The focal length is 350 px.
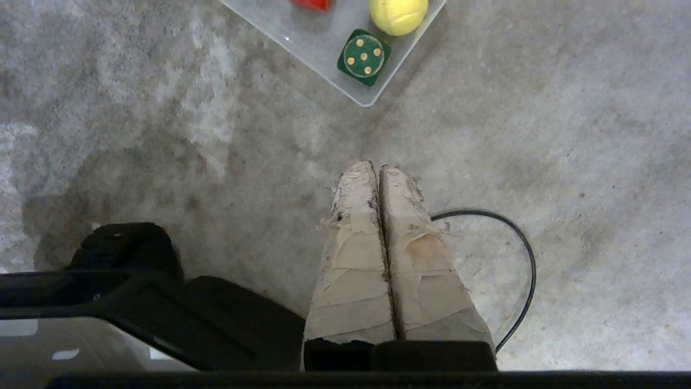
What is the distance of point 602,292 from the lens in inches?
20.29

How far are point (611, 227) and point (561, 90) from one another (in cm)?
21.3

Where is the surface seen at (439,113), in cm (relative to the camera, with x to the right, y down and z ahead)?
(12.2, -10.8, 44.8)

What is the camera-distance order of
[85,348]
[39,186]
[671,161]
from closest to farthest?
[85,348] → [671,161] → [39,186]

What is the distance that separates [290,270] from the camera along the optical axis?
0.52 metres

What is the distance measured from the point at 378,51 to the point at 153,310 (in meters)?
0.34

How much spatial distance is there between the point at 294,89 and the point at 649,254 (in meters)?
0.56

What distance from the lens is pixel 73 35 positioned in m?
0.45

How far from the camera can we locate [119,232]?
0.43 metres

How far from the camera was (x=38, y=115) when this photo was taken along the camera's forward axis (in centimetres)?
47.9

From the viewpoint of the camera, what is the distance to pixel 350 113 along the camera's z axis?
455mm

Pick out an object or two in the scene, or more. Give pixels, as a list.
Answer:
- clear box [372,97]
- red die [312,4]

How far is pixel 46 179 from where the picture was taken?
50.4 cm

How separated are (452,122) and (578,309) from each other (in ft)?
1.16

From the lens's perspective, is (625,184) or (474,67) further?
(625,184)

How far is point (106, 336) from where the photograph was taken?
272 mm

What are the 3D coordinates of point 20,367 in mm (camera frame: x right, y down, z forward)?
(-262, 138, 280)
